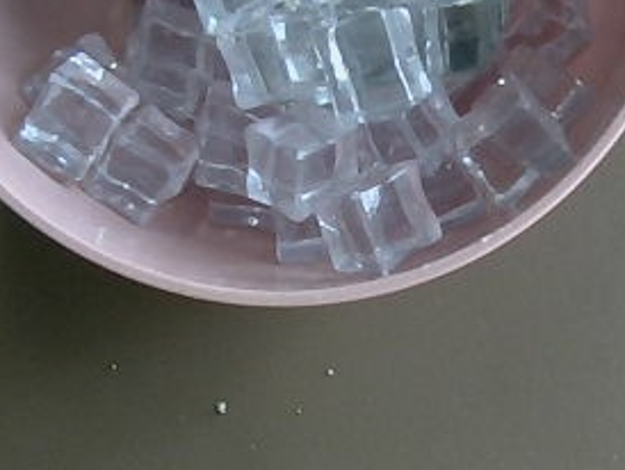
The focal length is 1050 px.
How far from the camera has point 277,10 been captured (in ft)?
0.88

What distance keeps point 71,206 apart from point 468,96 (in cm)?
10.7

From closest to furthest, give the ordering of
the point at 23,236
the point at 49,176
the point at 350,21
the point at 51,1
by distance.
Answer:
the point at 350,21, the point at 49,176, the point at 51,1, the point at 23,236

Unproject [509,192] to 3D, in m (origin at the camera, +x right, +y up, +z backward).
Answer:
(0.051, 0.011, -0.271)

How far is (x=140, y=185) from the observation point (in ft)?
0.98

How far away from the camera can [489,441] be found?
0.34 metres

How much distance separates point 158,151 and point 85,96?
2.4cm

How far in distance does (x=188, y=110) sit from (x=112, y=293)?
81 mm

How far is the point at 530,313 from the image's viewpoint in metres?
0.34

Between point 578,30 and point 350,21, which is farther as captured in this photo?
point 578,30

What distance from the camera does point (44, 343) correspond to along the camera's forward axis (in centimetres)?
35.6

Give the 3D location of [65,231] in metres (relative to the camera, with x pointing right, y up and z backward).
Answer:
(-0.058, 0.000, -0.257)

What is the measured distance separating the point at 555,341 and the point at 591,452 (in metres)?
0.04

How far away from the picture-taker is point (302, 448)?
344mm

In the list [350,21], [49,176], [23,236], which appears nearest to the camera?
[350,21]

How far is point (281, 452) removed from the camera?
1.131ft

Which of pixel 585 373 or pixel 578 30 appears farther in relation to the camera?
pixel 585 373

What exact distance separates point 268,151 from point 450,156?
0.154 ft

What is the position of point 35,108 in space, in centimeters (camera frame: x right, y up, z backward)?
(-7.2, 3.2, -28.8)

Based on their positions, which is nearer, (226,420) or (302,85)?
(302,85)

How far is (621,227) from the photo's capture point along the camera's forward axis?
0.34 metres

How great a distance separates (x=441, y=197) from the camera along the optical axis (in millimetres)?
276

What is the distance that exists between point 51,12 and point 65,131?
0.05m
